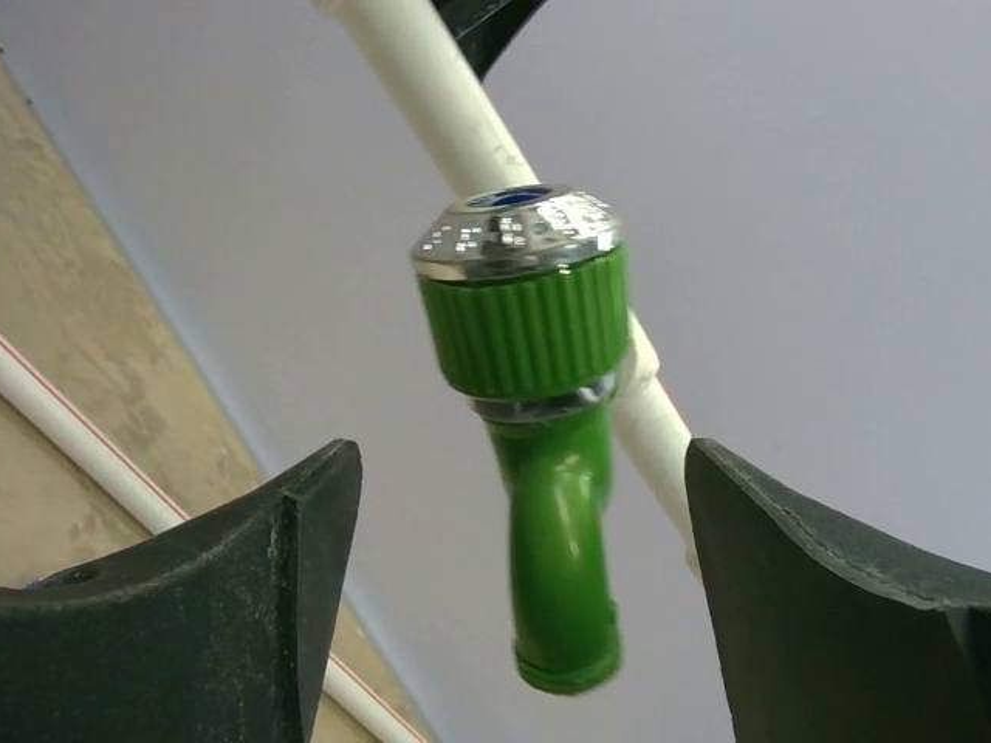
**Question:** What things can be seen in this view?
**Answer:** A green faucet-like fitting with a shiny metal collar, white pipes, dark gripper fingers, and a plain grey surface beside a beige one.

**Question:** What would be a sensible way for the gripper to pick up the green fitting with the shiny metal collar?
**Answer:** Close the jaws around its narrow green neck

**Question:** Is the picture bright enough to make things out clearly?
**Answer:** Yes, it's well lit

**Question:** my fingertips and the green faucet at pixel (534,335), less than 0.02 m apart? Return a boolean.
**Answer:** false

